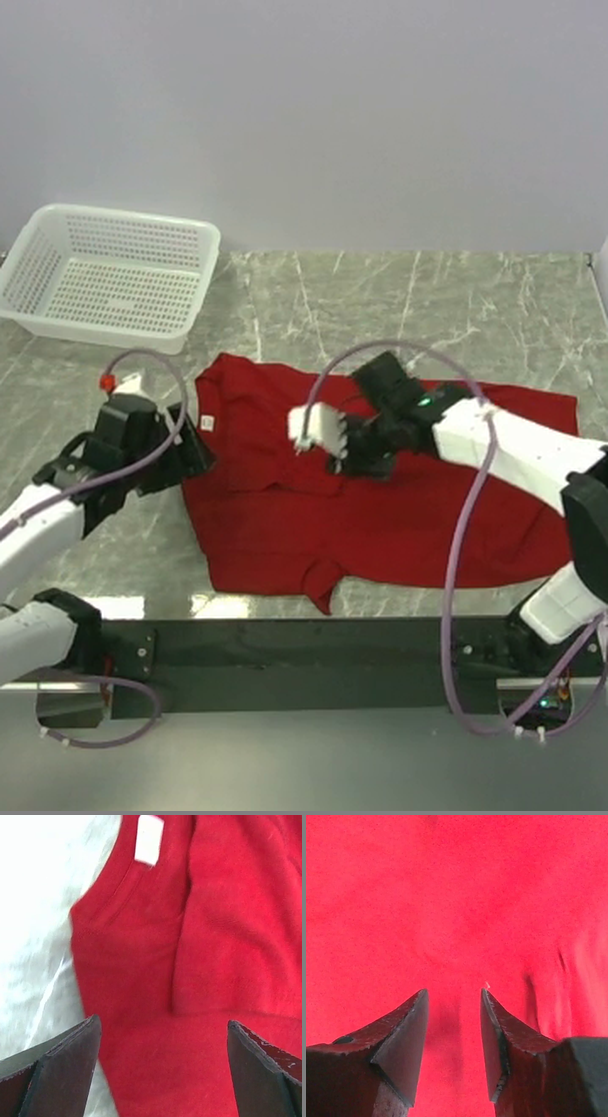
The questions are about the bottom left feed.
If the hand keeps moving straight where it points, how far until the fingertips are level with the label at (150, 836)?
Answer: 120 millimetres
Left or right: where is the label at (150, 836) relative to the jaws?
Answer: left
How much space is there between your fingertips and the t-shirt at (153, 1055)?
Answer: 90 millimetres
